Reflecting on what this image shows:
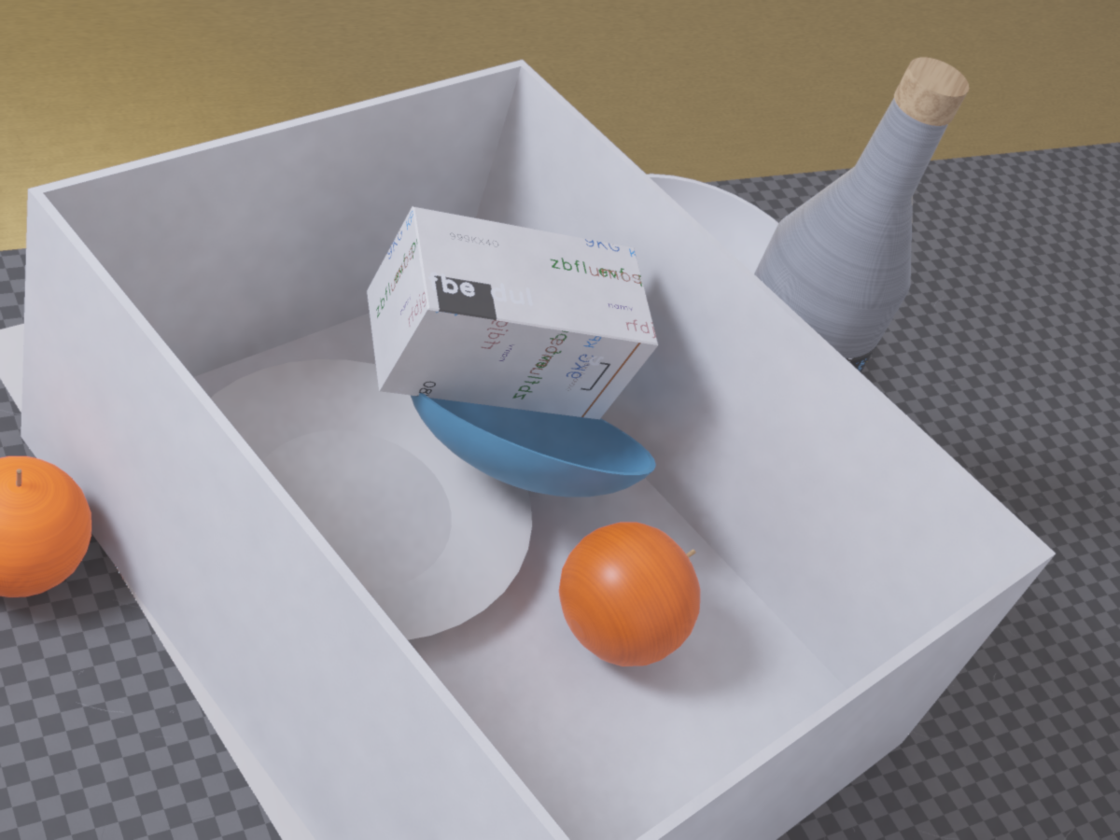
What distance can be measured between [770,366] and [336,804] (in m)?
0.31

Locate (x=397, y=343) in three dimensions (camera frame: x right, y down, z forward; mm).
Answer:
(-81, -38, 766)

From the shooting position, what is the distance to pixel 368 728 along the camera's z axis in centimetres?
62.3

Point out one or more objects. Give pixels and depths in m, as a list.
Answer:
- bowl (541, 438): 0.883 m

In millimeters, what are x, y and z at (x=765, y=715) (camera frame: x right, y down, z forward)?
(110, 157, 815)

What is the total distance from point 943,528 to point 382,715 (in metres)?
0.30

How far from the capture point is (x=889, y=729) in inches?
29.94

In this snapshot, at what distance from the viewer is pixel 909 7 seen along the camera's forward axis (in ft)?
10.72

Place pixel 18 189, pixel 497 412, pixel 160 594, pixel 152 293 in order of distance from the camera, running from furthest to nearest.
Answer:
pixel 18 189, pixel 497 412, pixel 152 293, pixel 160 594

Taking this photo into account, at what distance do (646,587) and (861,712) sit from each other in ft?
0.46

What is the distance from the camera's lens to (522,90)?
873mm

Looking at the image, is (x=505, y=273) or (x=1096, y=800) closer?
(x=505, y=273)

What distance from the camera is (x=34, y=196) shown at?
2.266 ft

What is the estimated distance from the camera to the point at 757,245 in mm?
1034

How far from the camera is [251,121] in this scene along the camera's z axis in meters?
2.41

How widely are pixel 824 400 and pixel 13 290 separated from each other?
46.4 cm

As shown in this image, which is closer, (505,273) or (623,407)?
(505,273)

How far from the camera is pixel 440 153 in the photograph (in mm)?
874
